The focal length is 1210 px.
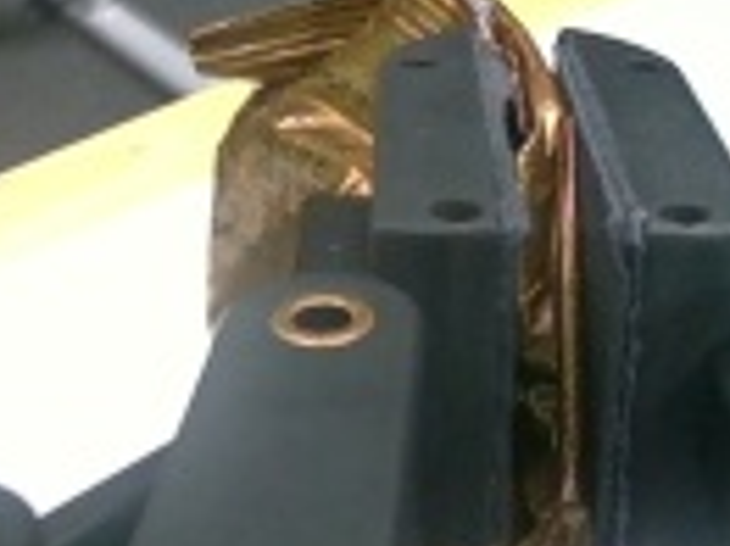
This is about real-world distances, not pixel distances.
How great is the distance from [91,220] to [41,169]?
4.2 cm

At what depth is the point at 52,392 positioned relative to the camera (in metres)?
0.339

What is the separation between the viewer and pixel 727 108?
438mm

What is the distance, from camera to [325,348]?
74mm

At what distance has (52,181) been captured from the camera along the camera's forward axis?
0.435 m

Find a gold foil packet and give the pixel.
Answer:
(320,103)

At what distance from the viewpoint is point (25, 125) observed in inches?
66.14

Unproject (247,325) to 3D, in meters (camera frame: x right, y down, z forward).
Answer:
(-0.007, 0.003, 0.076)

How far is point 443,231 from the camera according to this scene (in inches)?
3.20

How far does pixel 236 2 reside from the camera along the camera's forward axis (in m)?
1.971

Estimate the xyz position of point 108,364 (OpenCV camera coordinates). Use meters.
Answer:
(-0.071, 0.025, 0.345)

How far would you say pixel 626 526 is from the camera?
0.293 ft
